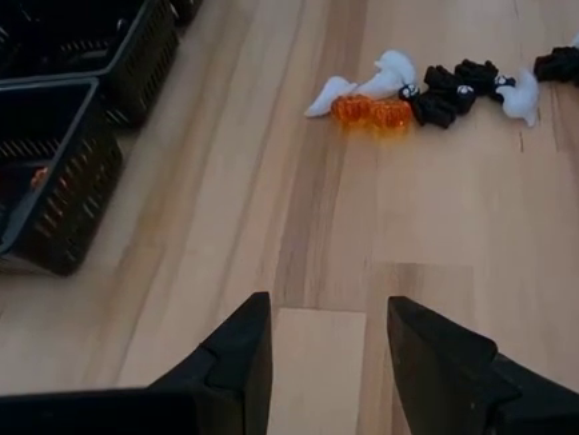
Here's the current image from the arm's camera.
[request] Compared with the spot now at the image centre, does the white ghost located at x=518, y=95 slip out of the picture earlier or later when the camera turns left?
(1) later
(2) earlier
[reply] 2
[request] Would it be wrong to say the gripper is to the left of the white ghost in the wrist camera image?
(1) yes
(2) no
[reply] 2
